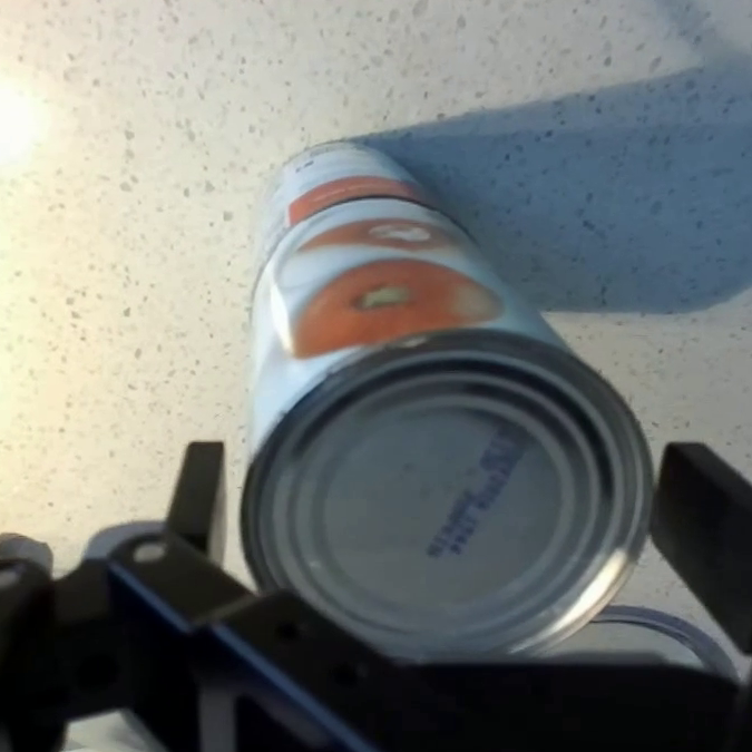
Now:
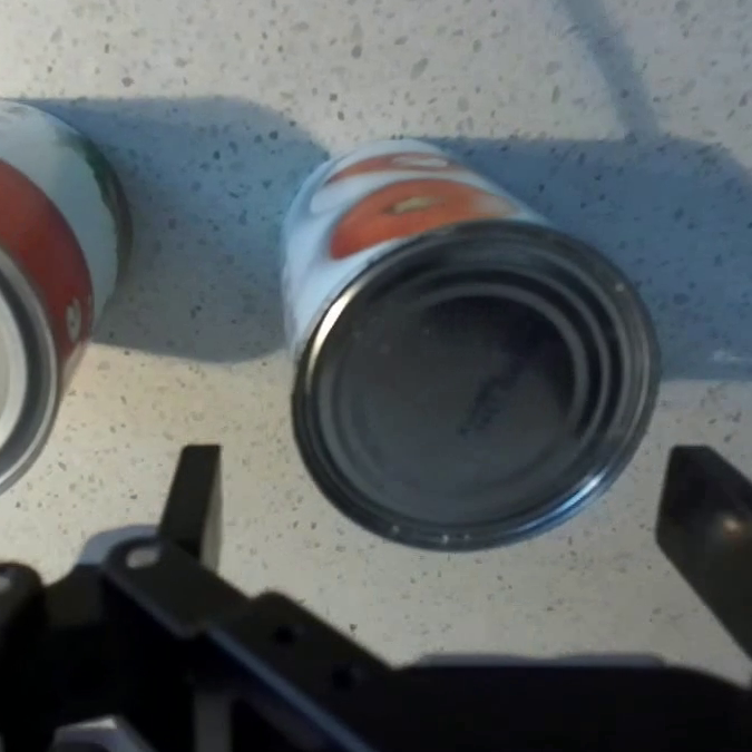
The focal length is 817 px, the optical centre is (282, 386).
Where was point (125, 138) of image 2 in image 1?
[439, 158]
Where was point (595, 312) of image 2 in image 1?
moved
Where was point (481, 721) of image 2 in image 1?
on the gripper
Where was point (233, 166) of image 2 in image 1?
[520, 163]
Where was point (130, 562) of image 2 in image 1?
on the gripper
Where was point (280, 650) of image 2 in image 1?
on the gripper
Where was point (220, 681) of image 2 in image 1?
on the gripper
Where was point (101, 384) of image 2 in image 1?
hidden
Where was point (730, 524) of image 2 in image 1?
on the gripper
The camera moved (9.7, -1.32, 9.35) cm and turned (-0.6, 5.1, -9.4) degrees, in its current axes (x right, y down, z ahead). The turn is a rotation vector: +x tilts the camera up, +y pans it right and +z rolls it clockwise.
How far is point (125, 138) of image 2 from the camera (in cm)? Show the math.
Same point in image 1: (439, 158)
Lens distortion: small
With the camera's turn undone = (439, 158) rotated by (0.6, -5.1, 9.4) degrees = (401, 175)
Disparity in x = 401 - 125 = 276 px
Pixels from centre = 401 - 282 = 119 px
Depth = (focal length · move right - pixels from centre · move ahead) / disparity = (817 · 9.7 - 119 · 9.35) / 276 = (7924.9 - 1112.65) / 276 = 6812.25 / 276 = 24.7 cm
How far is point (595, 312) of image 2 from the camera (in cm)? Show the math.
Same point in image 1: it moved, so can't triangulate
Depth ≈ 15.7 cm
